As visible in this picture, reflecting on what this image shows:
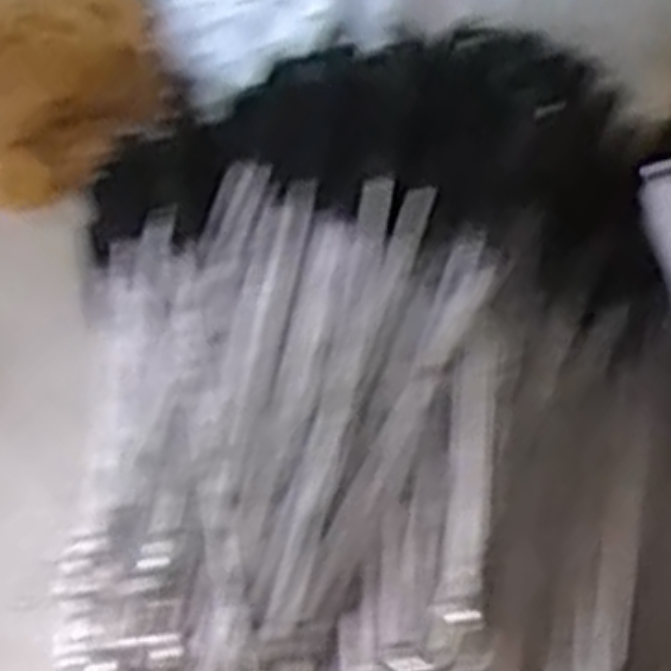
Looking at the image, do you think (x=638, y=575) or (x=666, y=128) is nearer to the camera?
(x=638, y=575)

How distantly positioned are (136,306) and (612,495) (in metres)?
0.205

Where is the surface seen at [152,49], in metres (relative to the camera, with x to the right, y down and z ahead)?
(-0.094, -0.147, 0.677)

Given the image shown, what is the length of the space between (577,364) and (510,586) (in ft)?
0.324

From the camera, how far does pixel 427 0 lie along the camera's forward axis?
23.41 inches

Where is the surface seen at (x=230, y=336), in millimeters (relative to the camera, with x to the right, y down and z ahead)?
(-40, 0, 500)

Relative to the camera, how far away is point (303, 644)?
0.423 meters

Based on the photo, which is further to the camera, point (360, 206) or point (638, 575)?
point (360, 206)

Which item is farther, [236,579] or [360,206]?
[360,206]

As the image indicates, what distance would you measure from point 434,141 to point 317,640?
8.10 inches

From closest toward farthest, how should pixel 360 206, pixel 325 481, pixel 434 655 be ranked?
pixel 434 655 → pixel 325 481 → pixel 360 206

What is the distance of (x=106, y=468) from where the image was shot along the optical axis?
0.466 metres

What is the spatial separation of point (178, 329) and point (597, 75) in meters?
0.200

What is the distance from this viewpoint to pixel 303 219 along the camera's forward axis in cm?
52.3

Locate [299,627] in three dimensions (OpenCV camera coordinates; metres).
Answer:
(-0.012, 0.094, 0.425)

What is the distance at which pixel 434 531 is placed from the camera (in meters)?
0.443

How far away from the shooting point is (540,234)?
0.508m

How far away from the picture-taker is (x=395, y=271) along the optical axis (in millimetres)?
494

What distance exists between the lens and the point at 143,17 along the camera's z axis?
2.217ft

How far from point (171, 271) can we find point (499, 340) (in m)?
0.142

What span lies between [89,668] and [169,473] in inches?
2.92

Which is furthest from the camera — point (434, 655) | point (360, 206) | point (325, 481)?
point (360, 206)

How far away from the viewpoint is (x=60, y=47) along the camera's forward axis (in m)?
0.671
